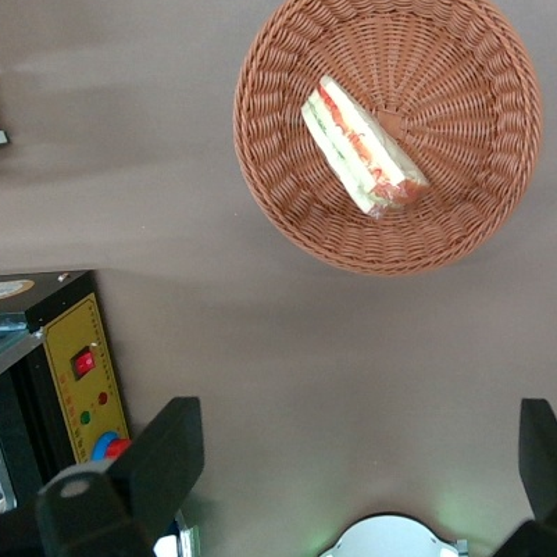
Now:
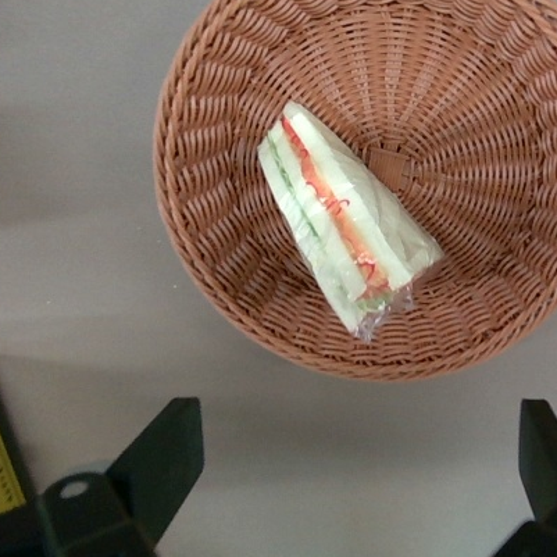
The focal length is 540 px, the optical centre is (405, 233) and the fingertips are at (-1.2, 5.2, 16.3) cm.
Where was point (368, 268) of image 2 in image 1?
[377, 172]
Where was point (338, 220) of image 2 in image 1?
[357, 145]
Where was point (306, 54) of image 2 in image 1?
[334, 45]
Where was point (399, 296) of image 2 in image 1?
[397, 192]
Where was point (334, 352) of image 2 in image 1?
[351, 254]
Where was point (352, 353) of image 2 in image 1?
[364, 255]
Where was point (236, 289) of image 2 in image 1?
[284, 207]
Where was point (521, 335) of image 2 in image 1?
[483, 240]
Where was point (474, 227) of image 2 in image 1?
[450, 166]
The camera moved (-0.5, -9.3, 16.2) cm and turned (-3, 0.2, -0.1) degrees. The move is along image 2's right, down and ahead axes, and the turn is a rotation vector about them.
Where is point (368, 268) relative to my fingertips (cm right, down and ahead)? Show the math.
In image 1: (377, 172)
Lens distortion: small
Corrected for the turn = (377, 172) rotated by (3, -0.2, 0.1) degrees = (375, 143)
Disparity in y = 143 - 268 = -125 px
Pixels from centre = 143 - 233 = -90 px
Depth = (focal length * move down - pixels from centre * move ahead) / disparity = (540 * (-9.3) - (-90) * 16.2) / (-125) = (-5022 - (-1458)) / (-125) = -3564 / (-125) = 28.5 cm
Right of the camera = (x - centre x) * depth / focal length = (368 - 405) * 28.5 / 540 = -2.0 cm
Down from the camera = (y - centre y) * depth / focal length = (268 - 233) * 28.5 / 540 = 1.8 cm
From the fingertips = (right, down, depth) - fingertips = (-2.0, 1.8, 28.5) - (-1.2, 5.2, 16.3) = (-0.8, -3.4, 12.2) cm
Between the fingers? no
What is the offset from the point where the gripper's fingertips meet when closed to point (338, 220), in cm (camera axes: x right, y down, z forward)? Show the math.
In image 1: (357, 145)
Lens distortion: small
Corrected for the turn = (357, 145) rotated by (3, -0.2, 0.1) degrees = (355, 116)
Disparity in y = 116 - 220 = -104 px
Pixels from centre = 116 - 233 = -117 px
Depth = (focal length * move down - pixels from centre * move ahead) / disparity = (540 * (-9.3) - (-117) * 16.2) / (-104) = (-5022 - (-1895.4)) / (-104) = -3126.6 / (-104) = 30.1 cm
Right of the camera = (x - centre x) * depth / focal length = (338 - 405) * 30.1 / 540 = -3.7 cm
Down from the camera = (y - centre y) * depth / focal length = (220 - 233) * 30.1 / 540 = -0.7 cm
From the fingertips = (right, down, depth) - fingertips = (-3.7, -0.7, 30.1) - (-1.2, 5.2, 16.3) = (-2.5, -5.9, 13.8) cm
Between the fingers? no
